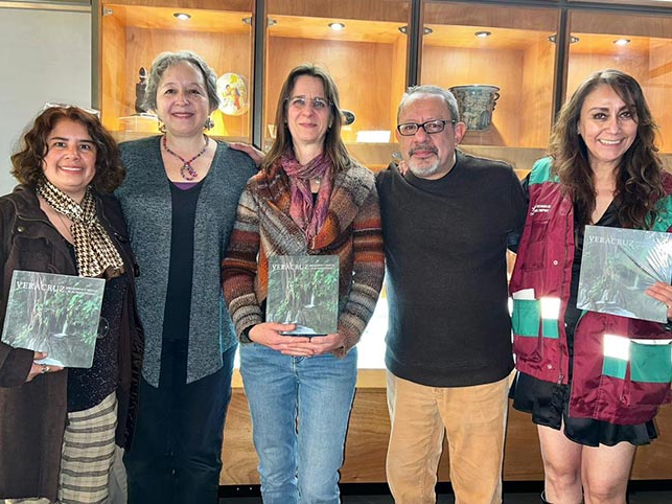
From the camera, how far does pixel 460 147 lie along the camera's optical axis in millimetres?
2845

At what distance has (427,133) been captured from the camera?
1.75 metres

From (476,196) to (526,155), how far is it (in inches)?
47.0

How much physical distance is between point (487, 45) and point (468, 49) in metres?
0.09

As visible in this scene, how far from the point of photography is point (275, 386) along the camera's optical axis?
1708 millimetres

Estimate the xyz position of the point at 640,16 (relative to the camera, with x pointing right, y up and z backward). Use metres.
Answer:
(1.39, 1.08, -2.75)

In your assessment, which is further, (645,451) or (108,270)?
(645,451)

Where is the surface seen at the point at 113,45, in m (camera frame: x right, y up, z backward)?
(-0.96, 0.89, -2.62)

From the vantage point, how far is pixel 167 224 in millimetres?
1718

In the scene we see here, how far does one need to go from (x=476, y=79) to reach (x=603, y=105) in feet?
5.01

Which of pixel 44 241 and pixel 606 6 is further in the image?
pixel 606 6

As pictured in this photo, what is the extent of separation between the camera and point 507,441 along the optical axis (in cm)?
254

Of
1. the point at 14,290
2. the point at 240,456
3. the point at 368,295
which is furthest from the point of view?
the point at 240,456

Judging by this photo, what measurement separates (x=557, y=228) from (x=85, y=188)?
1284 mm

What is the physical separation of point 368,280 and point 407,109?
0.53 metres

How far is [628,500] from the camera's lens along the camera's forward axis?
261cm

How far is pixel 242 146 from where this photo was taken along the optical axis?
1915 millimetres

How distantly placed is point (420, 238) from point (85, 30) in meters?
2.33

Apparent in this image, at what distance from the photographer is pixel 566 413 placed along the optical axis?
5.31ft

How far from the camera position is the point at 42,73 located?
10.2 feet

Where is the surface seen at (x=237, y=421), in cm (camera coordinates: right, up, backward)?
(-39, -68, -243)

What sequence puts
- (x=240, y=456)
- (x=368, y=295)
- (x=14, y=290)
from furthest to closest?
(x=240, y=456) → (x=368, y=295) → (x=14, y=290)

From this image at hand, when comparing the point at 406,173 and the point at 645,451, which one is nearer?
the point at 406,173
